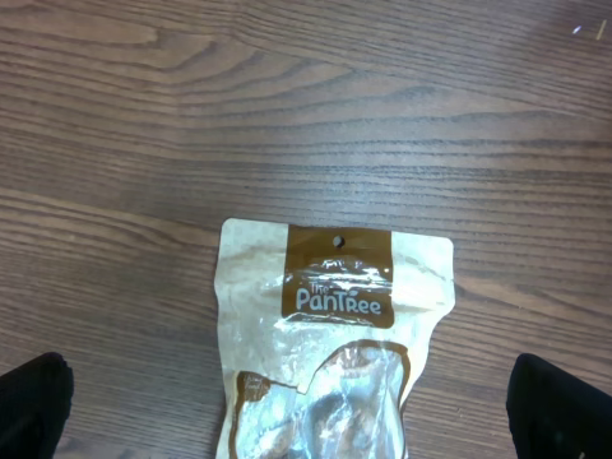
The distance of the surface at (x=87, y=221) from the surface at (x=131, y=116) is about 7.5 centimeters.
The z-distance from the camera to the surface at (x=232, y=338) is 27.7 centimeters.
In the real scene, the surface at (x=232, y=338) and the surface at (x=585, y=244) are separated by 25.1 centimeters, point to point.
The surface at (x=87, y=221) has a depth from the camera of 26.7 centimeters.
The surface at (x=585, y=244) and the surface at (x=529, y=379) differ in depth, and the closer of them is the surface at (x=529, y=379).
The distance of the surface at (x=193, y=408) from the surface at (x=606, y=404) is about 26.1 centimeters.
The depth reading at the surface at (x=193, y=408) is 28.0 centimeters.
